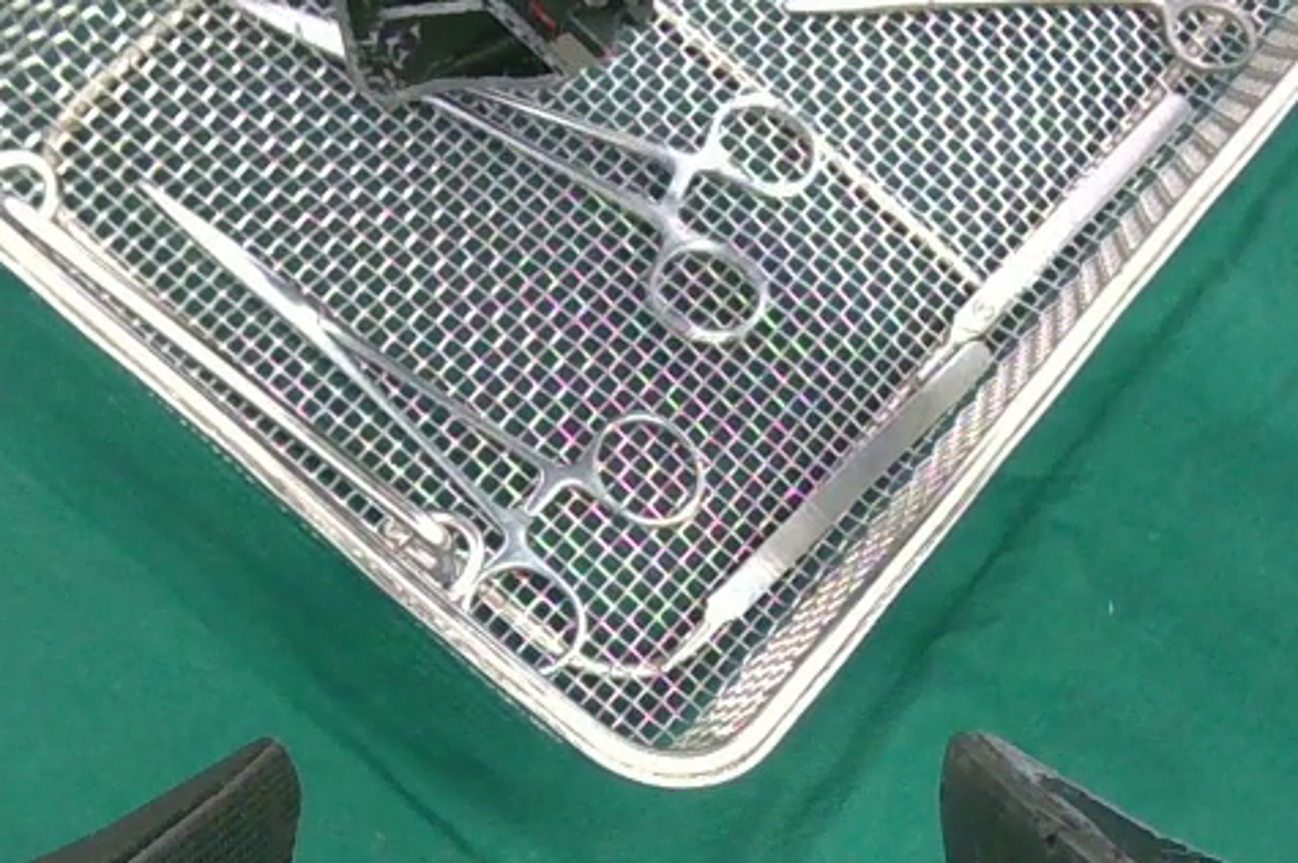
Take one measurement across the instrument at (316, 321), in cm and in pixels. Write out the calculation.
Actual span: about 12.9 cm
Opposite edges: (143, 187), (551, 503)
Span in pixels = sqrt((551 - 143)^2 + (503 - 187)^2) = 516 px
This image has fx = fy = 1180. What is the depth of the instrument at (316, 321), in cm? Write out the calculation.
Distance = focal length * actual span / span in pixels = 1180 * 12.9 / 516 = 29.5 cm
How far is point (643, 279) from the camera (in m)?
0.309
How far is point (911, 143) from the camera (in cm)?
32.8
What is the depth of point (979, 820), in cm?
13.1
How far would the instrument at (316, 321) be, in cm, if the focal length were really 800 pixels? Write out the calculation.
Distance = focal length * actual span / span in pixels = 800 * 12.9 / 516 = 20.0 cm
